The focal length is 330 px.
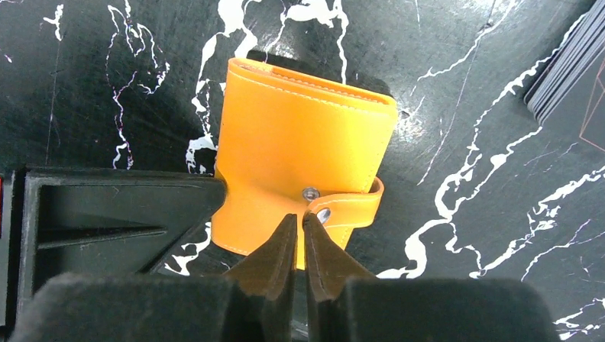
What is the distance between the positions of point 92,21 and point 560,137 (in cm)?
21.9

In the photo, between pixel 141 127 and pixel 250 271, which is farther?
pixel 141 127

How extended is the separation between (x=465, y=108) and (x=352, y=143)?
55 millimetres

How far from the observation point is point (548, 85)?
0.134 metres

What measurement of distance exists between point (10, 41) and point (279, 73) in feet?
0.419

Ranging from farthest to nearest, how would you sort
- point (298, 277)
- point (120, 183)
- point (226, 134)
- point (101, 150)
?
point (101, 150) → point (226, 134) → point (120, 183) → point (298, 277)

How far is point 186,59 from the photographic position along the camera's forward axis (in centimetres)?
15.1

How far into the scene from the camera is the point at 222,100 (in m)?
0.160

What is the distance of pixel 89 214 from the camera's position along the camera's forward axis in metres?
0.124

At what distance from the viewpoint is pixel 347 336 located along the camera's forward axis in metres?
0.030

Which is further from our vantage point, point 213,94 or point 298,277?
point 213,94

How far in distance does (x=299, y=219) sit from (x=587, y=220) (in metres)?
0.155

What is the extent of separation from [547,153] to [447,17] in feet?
0.275

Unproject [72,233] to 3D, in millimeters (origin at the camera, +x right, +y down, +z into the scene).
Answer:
(-83, 23, 119)

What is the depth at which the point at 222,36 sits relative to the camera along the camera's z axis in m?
0.144

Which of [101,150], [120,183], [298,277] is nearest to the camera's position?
[298,277]

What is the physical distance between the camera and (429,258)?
20.0 cm

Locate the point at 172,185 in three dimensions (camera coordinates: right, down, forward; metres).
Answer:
(-0.057, 0.007, 0.144)

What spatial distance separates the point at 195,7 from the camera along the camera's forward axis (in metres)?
0.139

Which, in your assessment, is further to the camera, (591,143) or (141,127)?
(141,127)

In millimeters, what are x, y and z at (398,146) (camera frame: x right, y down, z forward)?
(47, -12, 163)

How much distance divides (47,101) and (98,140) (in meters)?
0.030

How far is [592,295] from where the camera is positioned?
8.00 inches
